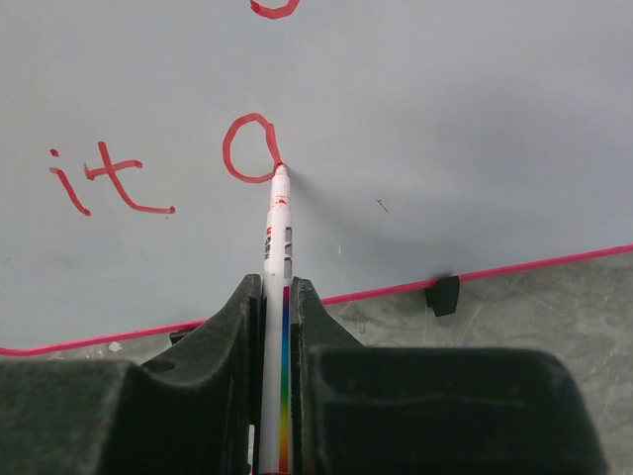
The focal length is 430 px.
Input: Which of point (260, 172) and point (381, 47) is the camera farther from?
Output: point (260, 172)
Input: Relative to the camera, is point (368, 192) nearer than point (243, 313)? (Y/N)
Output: N
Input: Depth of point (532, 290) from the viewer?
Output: 29.4 centimeters
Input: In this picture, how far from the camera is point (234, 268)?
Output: 22.5 centimeters
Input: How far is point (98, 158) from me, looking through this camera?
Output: 16.8 centimeters
